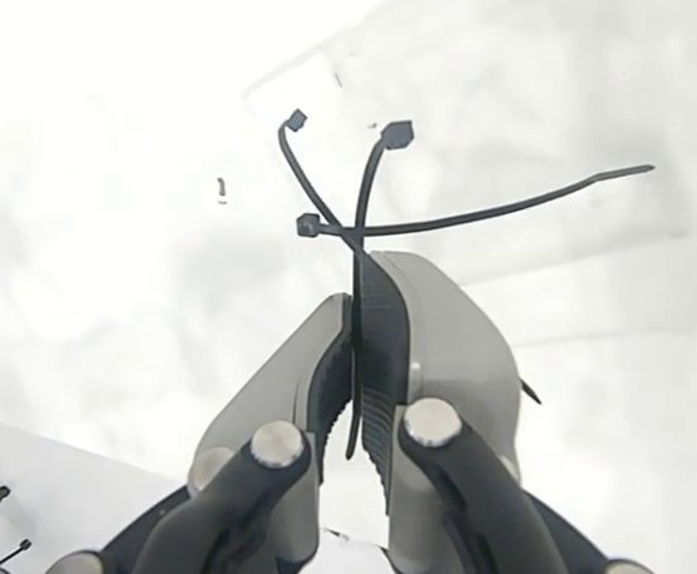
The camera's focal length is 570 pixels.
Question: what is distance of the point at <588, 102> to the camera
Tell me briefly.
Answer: 148mm, roughly.

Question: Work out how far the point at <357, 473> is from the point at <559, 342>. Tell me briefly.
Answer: About 140mm, straight-line.

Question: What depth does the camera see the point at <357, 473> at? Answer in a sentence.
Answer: It's 287mm away.

